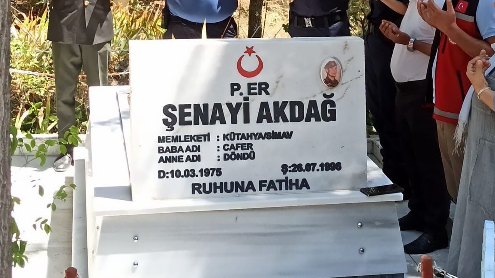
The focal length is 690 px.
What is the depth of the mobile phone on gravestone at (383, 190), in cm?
339.5
